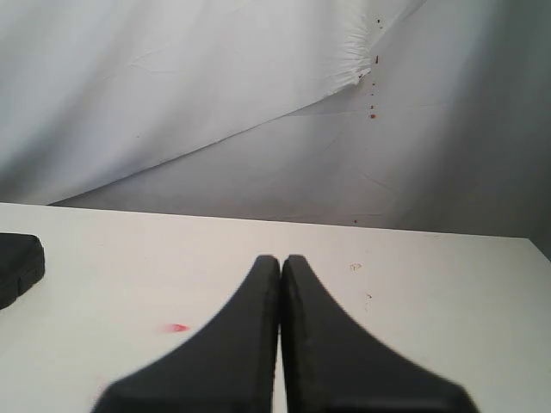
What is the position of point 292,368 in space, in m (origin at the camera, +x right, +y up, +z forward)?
(0.003, -0.034, 0.080)

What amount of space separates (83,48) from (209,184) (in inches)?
15.09

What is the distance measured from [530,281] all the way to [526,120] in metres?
0.42

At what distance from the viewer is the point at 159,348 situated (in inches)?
17.01

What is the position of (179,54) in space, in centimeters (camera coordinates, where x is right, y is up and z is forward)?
(-19.5, 27.8, 87.6)

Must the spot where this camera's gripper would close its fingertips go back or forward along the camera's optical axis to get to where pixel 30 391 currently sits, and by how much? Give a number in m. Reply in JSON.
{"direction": "forward", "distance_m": 0.257}

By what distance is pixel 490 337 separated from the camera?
18.12 inches

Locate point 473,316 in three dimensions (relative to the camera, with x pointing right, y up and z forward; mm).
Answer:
(230, -146, 493)

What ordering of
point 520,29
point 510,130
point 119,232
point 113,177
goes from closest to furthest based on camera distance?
1. point 119,232
2. point 520,29
3. point 510,130
4. point 113,177

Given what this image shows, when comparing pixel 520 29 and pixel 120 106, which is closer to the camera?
pixel 520 29

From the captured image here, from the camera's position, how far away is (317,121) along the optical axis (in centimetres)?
89.8

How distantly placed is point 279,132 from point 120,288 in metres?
0.50

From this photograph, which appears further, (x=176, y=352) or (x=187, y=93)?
(x=187, y=93)

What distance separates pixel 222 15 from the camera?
2.735 ft

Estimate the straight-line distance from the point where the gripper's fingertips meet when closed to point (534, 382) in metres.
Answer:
0.40

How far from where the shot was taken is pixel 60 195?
3.352ft

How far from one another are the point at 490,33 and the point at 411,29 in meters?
0.14

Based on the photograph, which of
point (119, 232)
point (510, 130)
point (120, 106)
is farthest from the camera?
point (120, 106)

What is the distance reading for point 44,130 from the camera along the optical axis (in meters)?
0.95

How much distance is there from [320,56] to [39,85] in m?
0.60

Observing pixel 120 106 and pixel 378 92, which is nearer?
pixel 378 92

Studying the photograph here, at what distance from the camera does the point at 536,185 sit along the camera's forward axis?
0.90m

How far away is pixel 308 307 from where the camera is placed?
3.38 inches

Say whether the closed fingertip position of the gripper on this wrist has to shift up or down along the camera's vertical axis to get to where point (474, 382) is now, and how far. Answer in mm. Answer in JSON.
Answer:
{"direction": "down", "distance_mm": 148}

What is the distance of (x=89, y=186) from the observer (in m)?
1.00

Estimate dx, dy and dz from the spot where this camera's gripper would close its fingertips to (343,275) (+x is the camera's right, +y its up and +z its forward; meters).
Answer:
(0.089, -0.080, 0.442)

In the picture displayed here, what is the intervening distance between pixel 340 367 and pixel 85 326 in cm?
46.5
